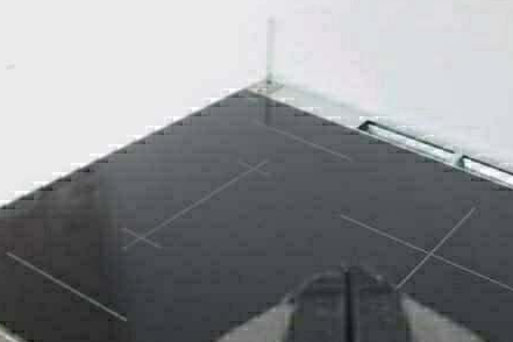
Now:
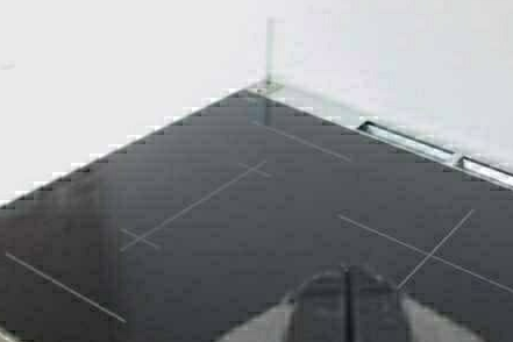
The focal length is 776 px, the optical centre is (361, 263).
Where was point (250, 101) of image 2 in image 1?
[251, 101]
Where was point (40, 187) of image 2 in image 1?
[40, 188]
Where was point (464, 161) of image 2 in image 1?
[465, 160]
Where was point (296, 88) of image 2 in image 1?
[296, 88]
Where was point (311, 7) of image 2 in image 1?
[311, 7]
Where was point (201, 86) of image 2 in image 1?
[202, 86]
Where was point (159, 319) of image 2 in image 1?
[160, 318]
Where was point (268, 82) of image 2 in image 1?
[268, 81]
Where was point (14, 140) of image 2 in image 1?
[15, 140]
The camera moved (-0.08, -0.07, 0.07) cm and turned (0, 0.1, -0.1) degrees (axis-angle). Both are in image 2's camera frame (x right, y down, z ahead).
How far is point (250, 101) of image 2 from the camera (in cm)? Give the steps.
In image 1: (251, 101)
Lens distortion: small
Corrected for the turn = (251, 101) rotated by (0, -0.1, 0.1) degrees = (250, 101)
Parallax in x = 250 − 250 = 0 px, too small to triangulate
Estimated depth ≈ 105.7 cm
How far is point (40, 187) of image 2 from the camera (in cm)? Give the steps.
In image 1: (40, 188)
Lens distortion: small
Corrected for the turn = (40, 188) rotated by (0, -0.1, 0.1) degrees = (39, 187)
Parallax in x = 39 − 40 = -1 px, too small to triangulate
Estimated depth ≈ 85.2 cm
